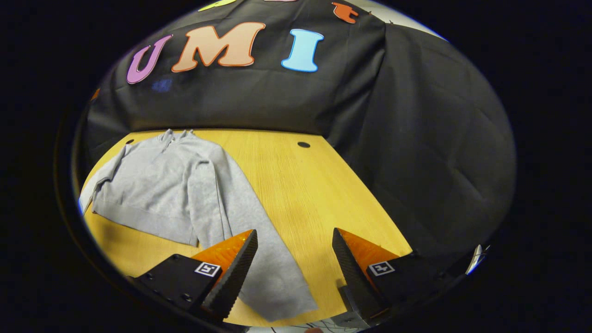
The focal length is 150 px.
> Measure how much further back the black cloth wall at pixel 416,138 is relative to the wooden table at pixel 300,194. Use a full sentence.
The additional distance from the camera to the black cloth wall at pixel 416,138, beyond the wooden table at pixel 300,194, is 140 millimetres.
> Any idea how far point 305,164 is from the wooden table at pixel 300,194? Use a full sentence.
The vector from point 305,164 to the wooden table at pixel 300,194 has a length of 163 millimetres.
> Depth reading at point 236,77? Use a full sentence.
Point 236,77 sits 492 millimetres from the camera.
